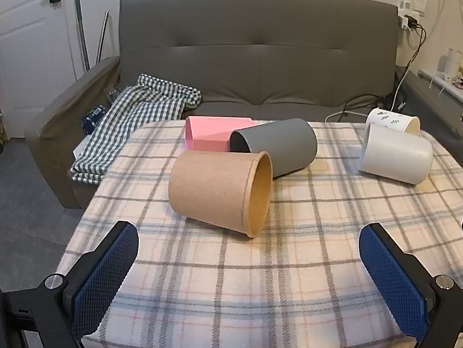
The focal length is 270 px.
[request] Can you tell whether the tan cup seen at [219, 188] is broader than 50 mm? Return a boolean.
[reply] True
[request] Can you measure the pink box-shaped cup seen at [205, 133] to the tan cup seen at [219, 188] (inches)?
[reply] 5.2 in
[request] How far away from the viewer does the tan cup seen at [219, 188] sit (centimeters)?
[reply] 24.0 cm
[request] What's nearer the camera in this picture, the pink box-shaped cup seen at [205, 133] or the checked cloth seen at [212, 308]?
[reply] The checked cloth
